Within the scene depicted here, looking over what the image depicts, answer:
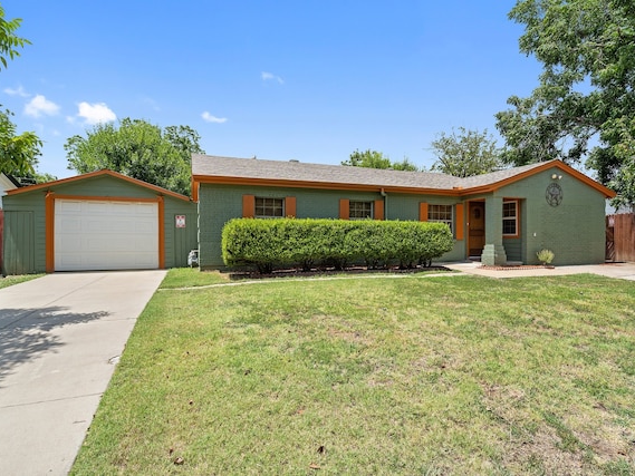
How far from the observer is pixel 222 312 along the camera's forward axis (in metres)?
5.31

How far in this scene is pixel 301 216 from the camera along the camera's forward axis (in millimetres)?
11251

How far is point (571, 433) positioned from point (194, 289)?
7.01 m

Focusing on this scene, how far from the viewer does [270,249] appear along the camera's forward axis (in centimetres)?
921

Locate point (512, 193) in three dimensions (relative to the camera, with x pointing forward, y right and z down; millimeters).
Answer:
(11479, 6900, -1578)

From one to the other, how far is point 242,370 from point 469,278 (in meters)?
7.14

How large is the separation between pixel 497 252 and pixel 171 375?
36.3 ft

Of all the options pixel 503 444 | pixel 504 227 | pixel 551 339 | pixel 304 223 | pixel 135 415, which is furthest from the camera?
pixel 504 227

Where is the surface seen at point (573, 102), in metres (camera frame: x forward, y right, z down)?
(17.29, 13.70, -7.30)

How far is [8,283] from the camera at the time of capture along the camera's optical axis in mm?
8757

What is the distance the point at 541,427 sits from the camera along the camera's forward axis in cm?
226

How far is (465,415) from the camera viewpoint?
2.39m

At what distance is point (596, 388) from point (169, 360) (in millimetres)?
3956

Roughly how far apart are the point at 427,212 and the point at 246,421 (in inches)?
453

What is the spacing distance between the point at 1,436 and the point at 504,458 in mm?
3251

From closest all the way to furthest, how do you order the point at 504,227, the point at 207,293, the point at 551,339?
the point at 551,339 < the point at 207,293 < the point at 504,227

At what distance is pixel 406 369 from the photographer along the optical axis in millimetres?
3173

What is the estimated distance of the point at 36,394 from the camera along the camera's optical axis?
2.92 m

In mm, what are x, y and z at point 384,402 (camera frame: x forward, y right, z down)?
(2584, 526, 1290)

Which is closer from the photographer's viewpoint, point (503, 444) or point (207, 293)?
point (503, 444)

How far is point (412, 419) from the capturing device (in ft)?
7.73

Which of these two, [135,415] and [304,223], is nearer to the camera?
[135,415]

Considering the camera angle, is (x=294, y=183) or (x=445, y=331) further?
(x=294, y=183)
